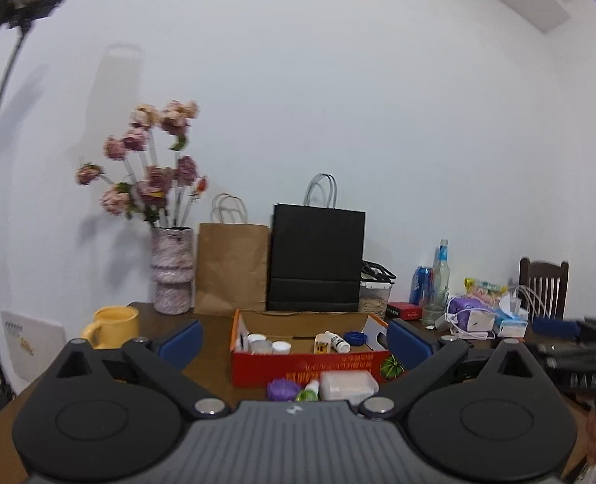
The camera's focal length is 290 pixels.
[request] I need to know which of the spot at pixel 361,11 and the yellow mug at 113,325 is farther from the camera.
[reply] spot at pixel 361,11
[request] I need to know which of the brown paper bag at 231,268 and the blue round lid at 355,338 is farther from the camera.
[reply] brown paper bag
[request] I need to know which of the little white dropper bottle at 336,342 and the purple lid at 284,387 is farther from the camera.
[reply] little white dropper bottle
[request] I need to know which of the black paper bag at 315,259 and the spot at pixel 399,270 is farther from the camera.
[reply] spot at pixel 399,270
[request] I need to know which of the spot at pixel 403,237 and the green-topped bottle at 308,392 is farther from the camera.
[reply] spot at pixel 403,237
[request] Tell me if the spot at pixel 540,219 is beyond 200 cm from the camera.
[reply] no
